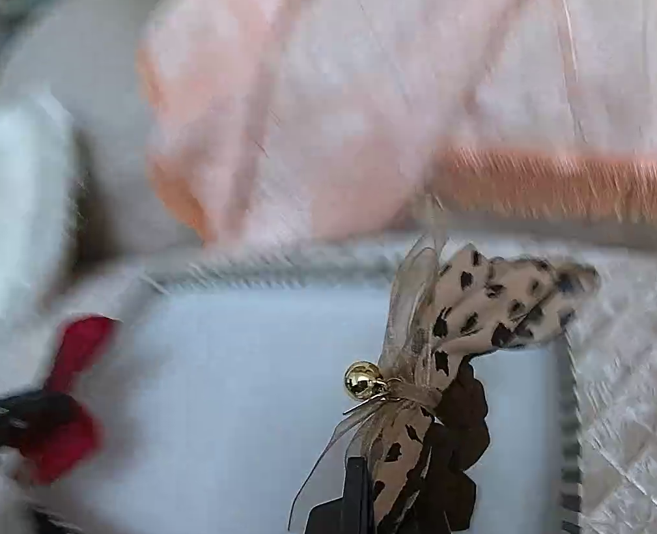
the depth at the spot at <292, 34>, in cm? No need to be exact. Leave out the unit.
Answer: 34
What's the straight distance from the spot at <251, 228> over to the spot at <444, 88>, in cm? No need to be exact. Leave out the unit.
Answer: 24
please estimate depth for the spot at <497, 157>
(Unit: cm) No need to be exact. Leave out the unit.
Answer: 30
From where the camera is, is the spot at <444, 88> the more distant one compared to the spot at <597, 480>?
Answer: Yes.
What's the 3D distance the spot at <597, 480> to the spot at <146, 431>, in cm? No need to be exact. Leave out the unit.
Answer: 27
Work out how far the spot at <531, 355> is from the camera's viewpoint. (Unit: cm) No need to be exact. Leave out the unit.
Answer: 22
